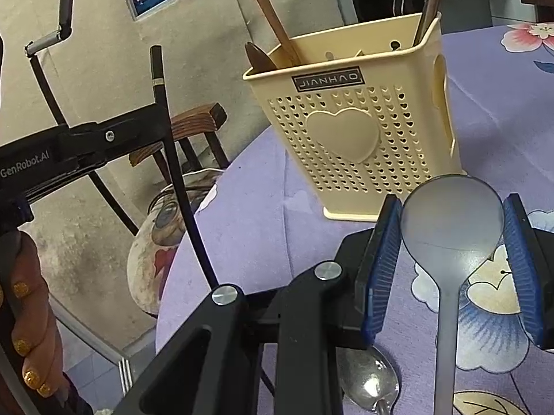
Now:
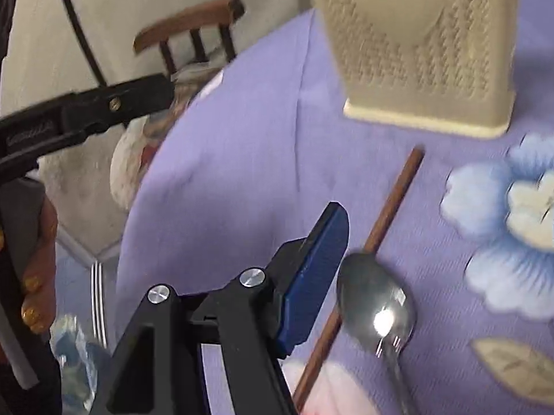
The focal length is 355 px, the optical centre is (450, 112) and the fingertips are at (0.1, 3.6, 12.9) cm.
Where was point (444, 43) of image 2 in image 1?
[388, 156]
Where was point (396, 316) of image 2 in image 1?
[384, 382]
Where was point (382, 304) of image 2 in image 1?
[371, 373]
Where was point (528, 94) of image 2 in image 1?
[480, 172]
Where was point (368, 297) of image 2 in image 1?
[359, 369]
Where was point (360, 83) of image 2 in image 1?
[330, 194]
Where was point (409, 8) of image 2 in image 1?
[352, 131]
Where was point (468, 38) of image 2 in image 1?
[405, 150]
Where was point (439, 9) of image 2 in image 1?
[376, 130]
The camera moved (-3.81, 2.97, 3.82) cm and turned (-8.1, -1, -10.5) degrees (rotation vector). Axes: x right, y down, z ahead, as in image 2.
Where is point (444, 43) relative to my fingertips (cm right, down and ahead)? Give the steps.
In image 1: (388, 156)
Lens distortion: small
With the camera's turn undone = (388, 156) rotated by (8.1, 1, 10.5) degrees = (392, 94)
Disparity in x = 392 − 444 = -52 px
Pixels from centre = 392 − 450 = -58 px
Depth = (focal length × move right − pixels from centre × move ahead) / disparity = (355 × (-3.81) − (-58) × 3.82) / (-52) = (-1352.55 − (-221.56)) / (-52) = -1130.99 / (-52) = 21.7 cm
Right of the camera = (x − centre x) × depth / focal length = (444 − 450) × 21.7 / 355 = -0.4 cm
Down from the camera = (y − centre y) × depth / focal length = (43 − 112) × 21.7 / 355 = -4.2 cm
From the fingertips = (right, down, depth) − fingertips = (-0.4, -4.2, 21.7) − (0.1, 3.6, 12.9) = (-0.5, -7.8, 8.8) cm
Between the fingers? no
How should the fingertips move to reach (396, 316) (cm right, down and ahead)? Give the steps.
In image 1: (384, 382)
Lens distortion: too large to triangulate
Estimated depth ≈ 14.9 cm
Right of the camera ≈ -2.6 cm
Down from the camera ≈ 9.9 cm
From the fingertips = (right, down, depth) − fingertips = (-2.6, 9.9, 14.9) − (0.1, 3.6, 12.9) = (-2.7, 6.3, 2.0) cm
Between the fingers? no
